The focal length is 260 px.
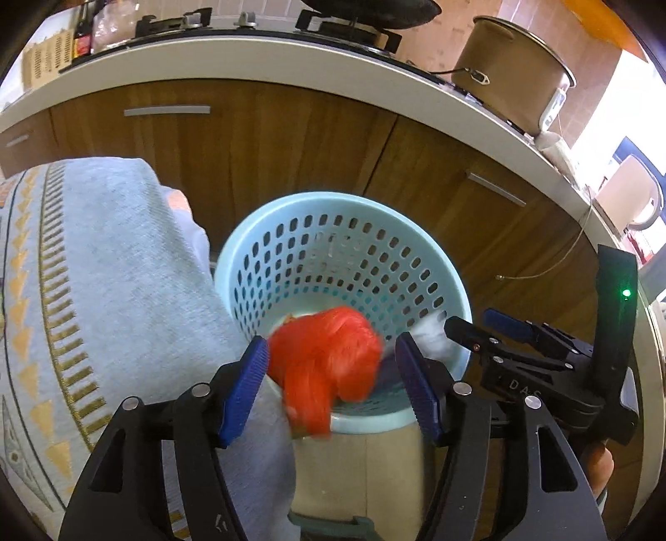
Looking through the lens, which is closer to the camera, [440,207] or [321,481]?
[440,207]

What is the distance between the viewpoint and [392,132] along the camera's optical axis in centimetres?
28.3

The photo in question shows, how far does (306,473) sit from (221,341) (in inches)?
30.14

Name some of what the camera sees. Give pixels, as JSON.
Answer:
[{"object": "metal pot", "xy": [512, 70]}]

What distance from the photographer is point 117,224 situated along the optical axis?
138 millimetres

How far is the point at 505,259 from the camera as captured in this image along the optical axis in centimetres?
47.6

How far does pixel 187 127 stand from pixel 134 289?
0.257 m

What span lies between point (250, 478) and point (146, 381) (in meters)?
0.077

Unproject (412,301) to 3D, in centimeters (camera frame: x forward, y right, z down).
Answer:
(34.7, 11.0, 3.6)

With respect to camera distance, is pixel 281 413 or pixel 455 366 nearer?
pixel 281 413

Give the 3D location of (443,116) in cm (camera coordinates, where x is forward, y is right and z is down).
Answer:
(24.2, 13.0, -18.9)

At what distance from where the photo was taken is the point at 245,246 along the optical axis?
0.246 m

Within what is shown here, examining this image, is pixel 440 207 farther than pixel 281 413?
Yes

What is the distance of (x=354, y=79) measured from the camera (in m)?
0.215

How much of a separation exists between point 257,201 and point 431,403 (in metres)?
0.376

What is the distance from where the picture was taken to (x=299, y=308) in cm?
45.0

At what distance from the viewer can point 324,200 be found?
0.305 m

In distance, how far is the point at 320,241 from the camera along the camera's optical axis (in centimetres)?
35.5
